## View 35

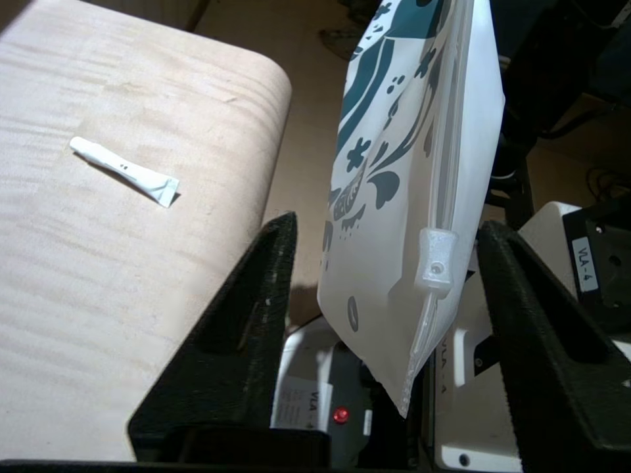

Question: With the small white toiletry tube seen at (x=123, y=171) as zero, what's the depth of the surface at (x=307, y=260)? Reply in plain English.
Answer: Relative to the camera, the surface at (x=307, y=260) is deeper than the small white toiletry tube seen at (x=123, y=171) by 0.858 meters.

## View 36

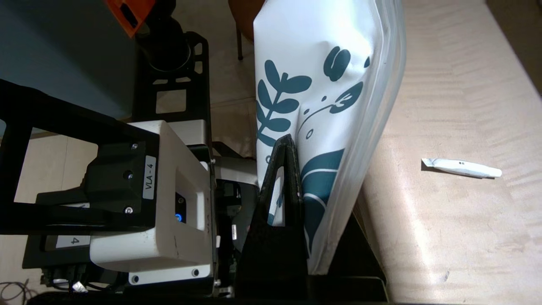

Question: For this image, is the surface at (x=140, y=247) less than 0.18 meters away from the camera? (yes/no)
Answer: No

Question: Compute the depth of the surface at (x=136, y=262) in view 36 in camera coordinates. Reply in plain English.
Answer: The surface at (x=136, y=262) in view 36 sits 0.271 meters from the camera.

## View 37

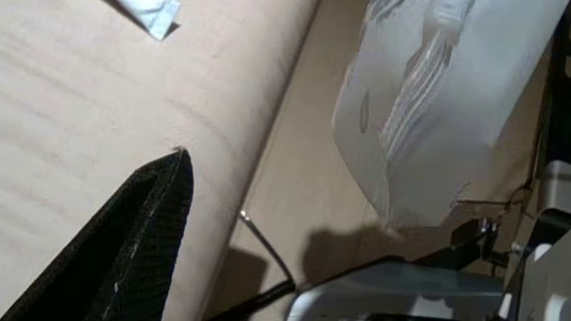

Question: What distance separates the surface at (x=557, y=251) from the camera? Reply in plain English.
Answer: The estimated depth of the surface at (x=557, y=251) from the camera is 0.468 meters.

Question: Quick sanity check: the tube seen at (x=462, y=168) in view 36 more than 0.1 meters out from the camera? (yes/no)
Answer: Yes

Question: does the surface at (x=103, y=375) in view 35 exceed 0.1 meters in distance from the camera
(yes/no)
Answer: Yes

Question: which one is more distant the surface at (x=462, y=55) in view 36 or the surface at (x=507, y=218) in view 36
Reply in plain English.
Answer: Comparing the surface at (x=462, y=55) in view 36 with the surface at (x=507, y=218) in view 36, the object at greater depth is the surface at (x=462, y=55) in view 36.

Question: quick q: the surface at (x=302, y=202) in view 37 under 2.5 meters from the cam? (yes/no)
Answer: Yes

